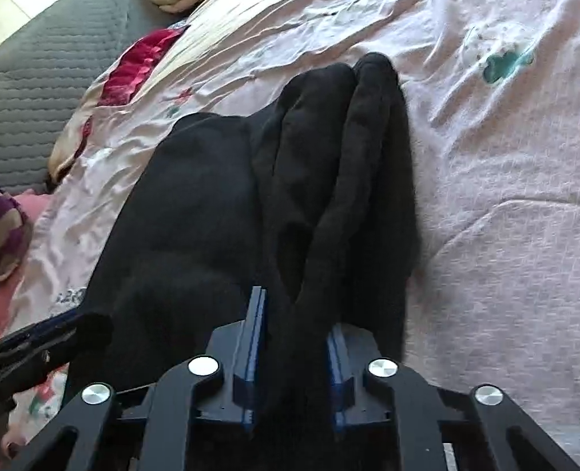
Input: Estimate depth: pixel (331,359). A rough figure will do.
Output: 9 cm
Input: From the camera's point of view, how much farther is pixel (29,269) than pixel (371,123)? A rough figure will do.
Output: 40 cm
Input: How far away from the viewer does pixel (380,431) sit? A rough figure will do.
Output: 7 cm
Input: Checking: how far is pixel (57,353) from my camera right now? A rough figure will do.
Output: 13 cm
